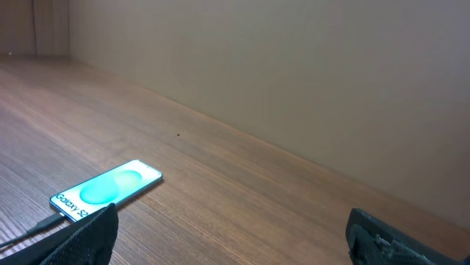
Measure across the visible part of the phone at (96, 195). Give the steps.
Real span ≈ 14.2 cm
Edges: (62, 211), (155, 169)
Span in the image = √((155 − 62)² + (211 − 169)²) = 102 px
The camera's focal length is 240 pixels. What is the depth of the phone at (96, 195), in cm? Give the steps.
Distance from the camera = focal length × real span / span in the image = 240 × 14.2 / 102 = 33.4 cm
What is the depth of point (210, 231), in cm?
33.1
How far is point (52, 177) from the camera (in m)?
0.344
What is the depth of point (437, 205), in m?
0.521
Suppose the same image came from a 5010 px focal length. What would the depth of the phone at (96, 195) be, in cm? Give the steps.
Distance from the camera = focal length × real span / span in the image = 5010 × 14.2 / 102 = 697.5 cm
